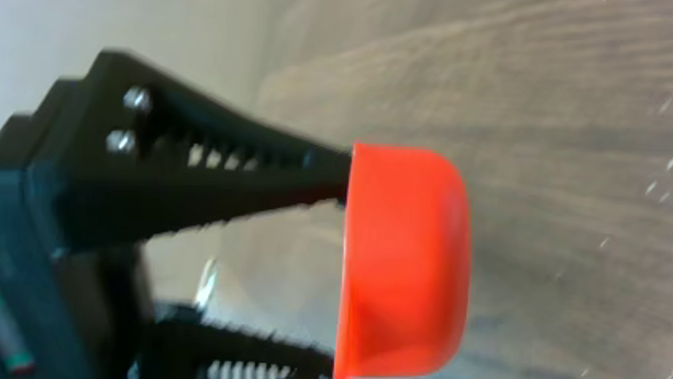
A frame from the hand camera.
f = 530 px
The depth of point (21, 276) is 11.8 cm.
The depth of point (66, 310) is 12.5 cm.
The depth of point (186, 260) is 78.6 cm.
